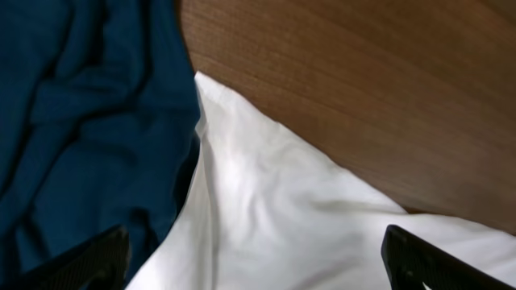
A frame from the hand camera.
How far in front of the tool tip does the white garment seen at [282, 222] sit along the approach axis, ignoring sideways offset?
10.7 cm.

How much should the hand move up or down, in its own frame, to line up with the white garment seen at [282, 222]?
Down: 9.1 cm.

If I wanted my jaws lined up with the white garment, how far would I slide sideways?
Right: 2.2 cm.

